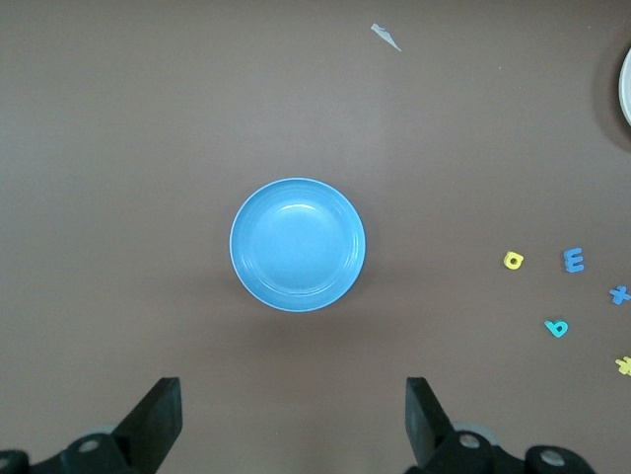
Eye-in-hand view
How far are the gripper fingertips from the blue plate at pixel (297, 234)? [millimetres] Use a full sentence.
Right now, the blue plate at pixel (297, 234) is 419 mm from the gripper tips.
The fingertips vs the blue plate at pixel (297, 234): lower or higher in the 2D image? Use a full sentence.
The fingertips are lower in the 2D image.
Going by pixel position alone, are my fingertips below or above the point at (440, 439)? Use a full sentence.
The fingertips appear above the point at (440, 439) in the photo.
